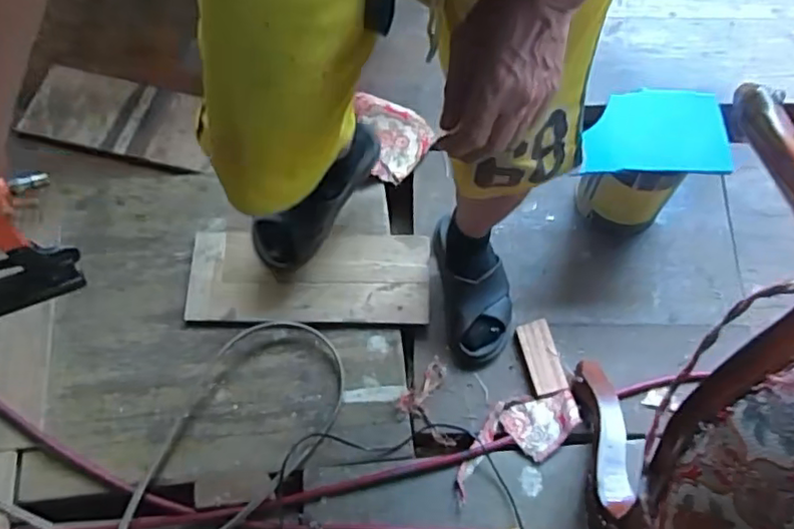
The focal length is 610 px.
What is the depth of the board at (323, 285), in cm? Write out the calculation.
Opposite edges: (187, 278), (430, 281)
Real size: about 41.5 cm
Size in the image = sqrt((430 - 187)^2 + (281 - 278)^2) = 243 px
Depth = focal length * real size / size in the image = 610 * 41.5 / 243 = 104.2 cm
